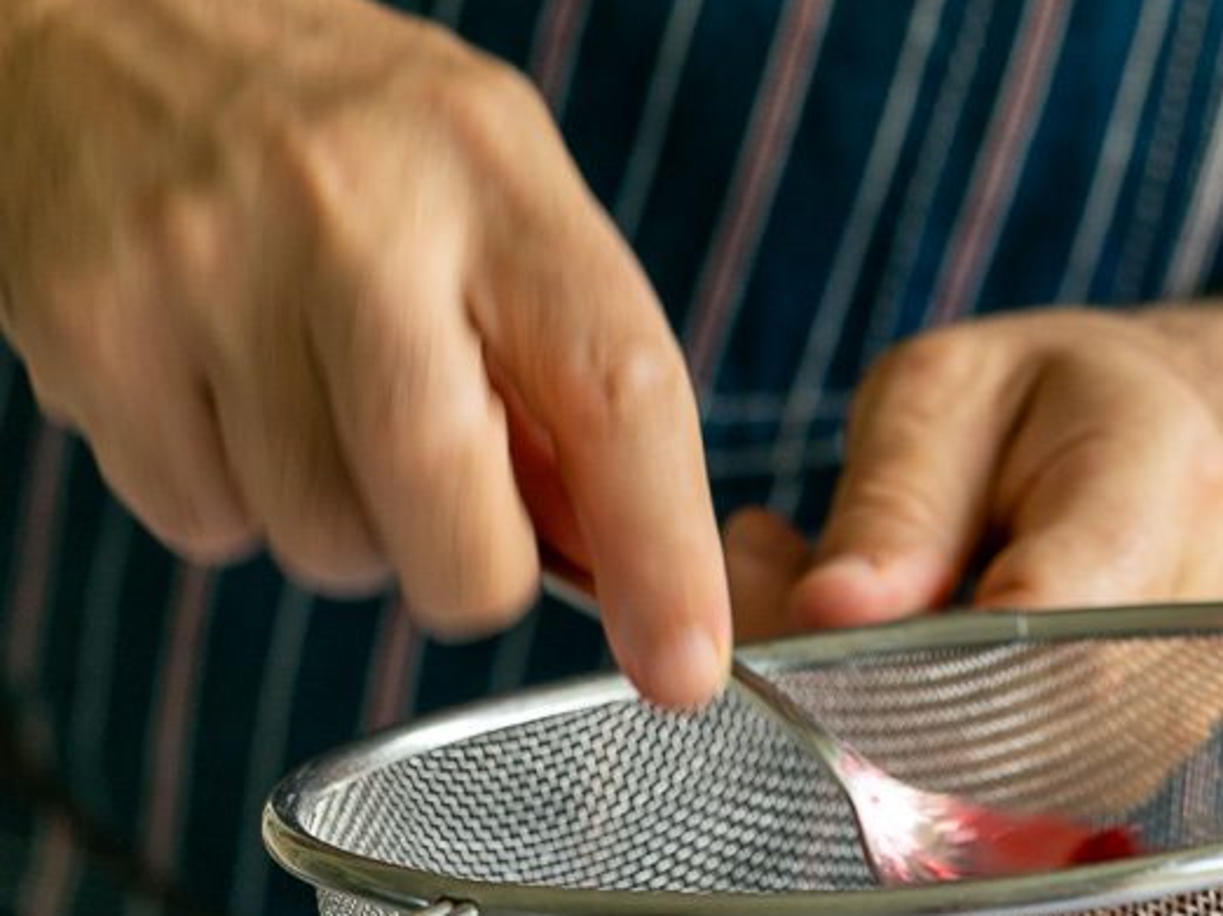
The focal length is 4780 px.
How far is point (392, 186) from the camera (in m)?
0.743
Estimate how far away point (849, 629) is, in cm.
84.8
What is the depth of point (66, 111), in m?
0.796
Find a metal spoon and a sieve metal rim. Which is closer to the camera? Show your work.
Metal spoon: at (898, 804), depth ≈ 82.8 cm
Sieve metal rim: at (1020, 891), depth ≈ 66.2 cm
Depths: 66.2 < 82.8
Closer to the camera: sieve metal rim
